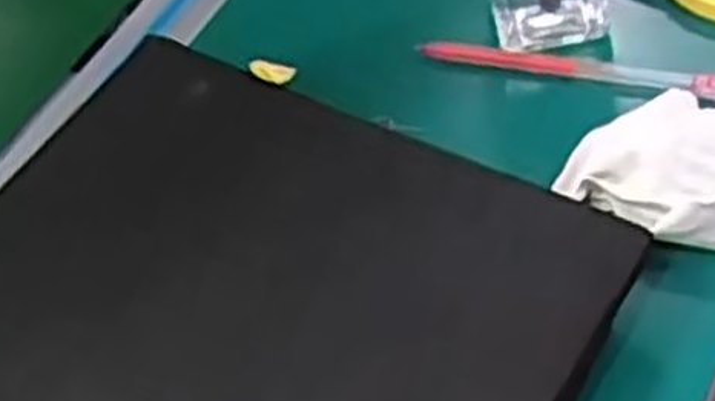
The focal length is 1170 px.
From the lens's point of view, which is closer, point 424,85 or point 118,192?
point 118,192

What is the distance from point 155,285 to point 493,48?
188 millimetres

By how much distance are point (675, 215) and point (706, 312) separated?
3.9cm

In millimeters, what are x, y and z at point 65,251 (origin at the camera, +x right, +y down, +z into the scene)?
(-112, 20, 479)

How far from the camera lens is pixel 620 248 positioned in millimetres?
423

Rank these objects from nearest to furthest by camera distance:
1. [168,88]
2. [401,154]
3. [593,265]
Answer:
[593,265]
[401,154]
[168,88]

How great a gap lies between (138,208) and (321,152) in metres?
0.074

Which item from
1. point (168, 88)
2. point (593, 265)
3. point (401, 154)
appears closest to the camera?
point (593, 265)

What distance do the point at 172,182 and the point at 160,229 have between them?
2.2cm

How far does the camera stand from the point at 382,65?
553mm

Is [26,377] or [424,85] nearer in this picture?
[26,377]

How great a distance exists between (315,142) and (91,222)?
0.093m

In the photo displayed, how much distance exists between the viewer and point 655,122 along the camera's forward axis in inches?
18.90

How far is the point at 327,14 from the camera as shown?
0.558 meters

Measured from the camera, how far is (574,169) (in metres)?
0.474

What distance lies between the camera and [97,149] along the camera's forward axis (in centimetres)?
50.8

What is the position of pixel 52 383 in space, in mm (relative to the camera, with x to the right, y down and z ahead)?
(-108, 66, 442)

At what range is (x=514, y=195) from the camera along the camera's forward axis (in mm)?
451

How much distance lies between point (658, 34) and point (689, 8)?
0.022m

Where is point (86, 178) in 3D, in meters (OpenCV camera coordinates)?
(-0.109, -0.009, 0.499)

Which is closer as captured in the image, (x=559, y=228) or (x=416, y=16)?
(x=559, y=228)

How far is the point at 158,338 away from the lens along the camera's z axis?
445 mm

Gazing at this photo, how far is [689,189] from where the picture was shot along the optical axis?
44.7 cm
